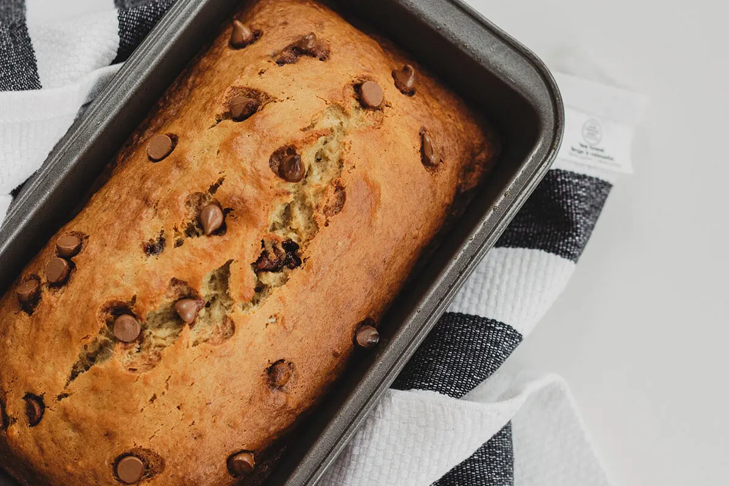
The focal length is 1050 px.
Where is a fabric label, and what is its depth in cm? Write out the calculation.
Location: (596, 141)
Opposite edges: (564, 126), (630, 157)
Span in the image = √((630 - 564)² + (157 - 126)²) = 73 px
Physical span ≈ 2.7 cm
Depth = focal length · physical span / span in the image = 1050 · 2.7 / 73 = 38.8 cm
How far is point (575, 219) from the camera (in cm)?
38.1
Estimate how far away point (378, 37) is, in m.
0.36
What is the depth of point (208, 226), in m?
0.32
